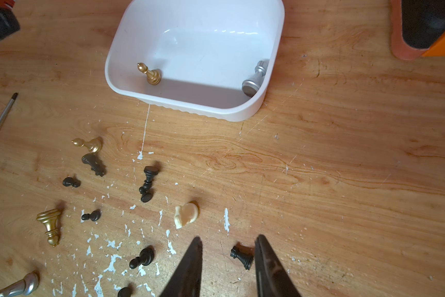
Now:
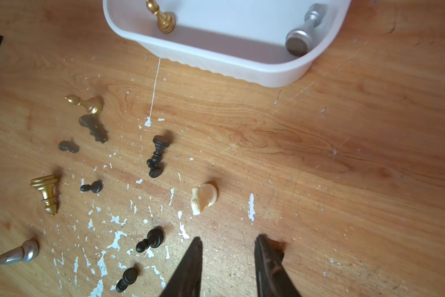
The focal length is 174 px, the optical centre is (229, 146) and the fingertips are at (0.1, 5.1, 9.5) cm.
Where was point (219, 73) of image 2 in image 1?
[195, 113]
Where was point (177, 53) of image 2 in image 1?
[162, 103]
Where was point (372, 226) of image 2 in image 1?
[320, 225]
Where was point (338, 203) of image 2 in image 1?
[293, 209]
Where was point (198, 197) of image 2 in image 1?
[180, 213]
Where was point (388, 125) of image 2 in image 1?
[322, 144]
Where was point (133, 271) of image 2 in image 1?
[127, 290]
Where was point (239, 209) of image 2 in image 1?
[217, 222]
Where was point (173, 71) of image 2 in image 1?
[160, 113]
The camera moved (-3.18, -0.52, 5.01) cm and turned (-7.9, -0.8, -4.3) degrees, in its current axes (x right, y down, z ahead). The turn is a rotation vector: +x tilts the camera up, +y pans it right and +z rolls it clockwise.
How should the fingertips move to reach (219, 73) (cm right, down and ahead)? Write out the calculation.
Match in image 1: (195, 113)
Lens distortion: small
Corrected for the turn = (195, 113) rotated by (7.9, 0.8, 4.3) degrees = (200, 85)
Shift in x = 200 - 219 = -19 px
Pixels from centre = 200 - 229 = -29 px
Depth = (focal length · move right - pixels from centre · move ahead) / shift = (174 · (-3.18) - (-29) · 5.01) / (-19) = (-553.32 - (-145.29)) / (-19) = -408.03 / (-19) = 21.5 cm
Right of the camera ≈ -1.3 cm
Down from the camera ≈ -8.4 cm
Offset = (right, down, depth) - fingertips = (-1.3, -8.4, 21.5) - (0.1, 5.1, 9.5) = (-1.4, -13.5, 12.0) cm
Is that point where the fingertips would close? no
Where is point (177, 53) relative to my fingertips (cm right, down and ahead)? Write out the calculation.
Match in image 1: (162, 103)
Lens distortion: small, but non-square pixels can throw off triangulation
Estimated depth ≈ 18.2 cm
Right of the camera ≈ -5.5 cm
Down from the camera ≈ -9.1 cm
Offset = (right, down, depth) - fingertips = (-5.5, -9.1, 18.2) - (0.1, 5.1, 9.5) = (-5.6, -14.2, 8.7) cm
Is that point where the fingertips would close? no
